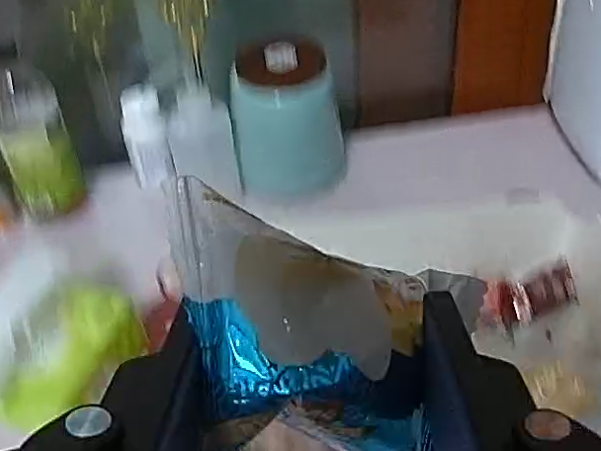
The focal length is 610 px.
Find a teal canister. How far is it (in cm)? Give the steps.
Pixel: (282, 86)
Edge pixels: (273, 38), (298, 196)
Apparent span = sqrt((298 - 273)^2 + (196 - 38)^2) = 160 px
Physical span: about 15.9 cm
Distance = focal length * physical span / apparent span = 610 * 15.9 / 160 = 60.6 cm
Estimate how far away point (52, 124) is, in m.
0.557
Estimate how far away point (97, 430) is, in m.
0.071
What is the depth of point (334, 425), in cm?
10.3
